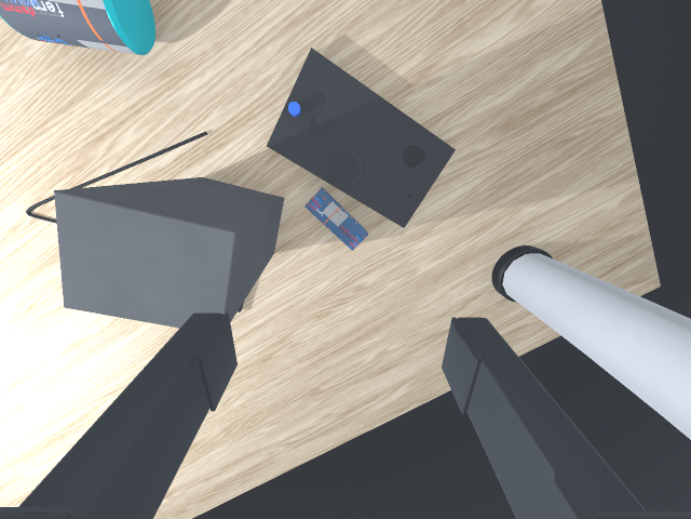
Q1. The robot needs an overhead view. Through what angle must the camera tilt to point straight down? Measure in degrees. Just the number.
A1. 20

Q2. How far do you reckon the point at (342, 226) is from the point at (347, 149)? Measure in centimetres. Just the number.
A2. 9.6

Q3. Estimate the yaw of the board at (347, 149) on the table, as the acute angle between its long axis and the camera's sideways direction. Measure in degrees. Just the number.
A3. 30

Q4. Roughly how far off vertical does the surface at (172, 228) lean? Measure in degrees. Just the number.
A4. 90

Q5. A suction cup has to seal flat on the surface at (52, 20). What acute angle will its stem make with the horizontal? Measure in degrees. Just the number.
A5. 44

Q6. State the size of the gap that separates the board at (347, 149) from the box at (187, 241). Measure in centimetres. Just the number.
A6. 4.8

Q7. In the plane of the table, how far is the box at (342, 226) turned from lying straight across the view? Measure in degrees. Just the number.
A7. 44

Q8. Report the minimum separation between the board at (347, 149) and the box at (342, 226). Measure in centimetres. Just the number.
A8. 0.9

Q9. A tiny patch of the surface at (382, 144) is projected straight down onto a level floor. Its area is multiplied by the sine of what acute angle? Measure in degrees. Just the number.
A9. 90

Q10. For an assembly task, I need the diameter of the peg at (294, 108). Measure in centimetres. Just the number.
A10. 1.4

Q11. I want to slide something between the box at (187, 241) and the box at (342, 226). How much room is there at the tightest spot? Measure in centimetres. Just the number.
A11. 3.1

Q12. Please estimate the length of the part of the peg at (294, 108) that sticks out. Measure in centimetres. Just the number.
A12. 1.3

